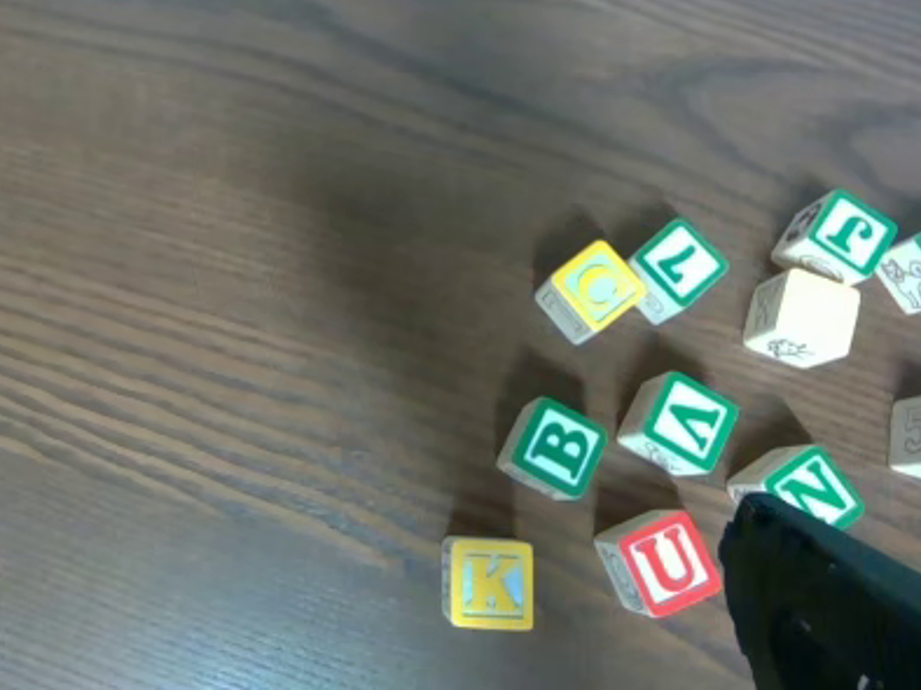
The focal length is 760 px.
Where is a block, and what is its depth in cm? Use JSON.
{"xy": [805, 307], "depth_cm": 30.7}
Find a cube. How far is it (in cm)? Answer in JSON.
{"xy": [665, 576], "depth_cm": 27.8}
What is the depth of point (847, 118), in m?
0.372
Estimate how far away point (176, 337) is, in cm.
33.6
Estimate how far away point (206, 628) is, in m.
0.301
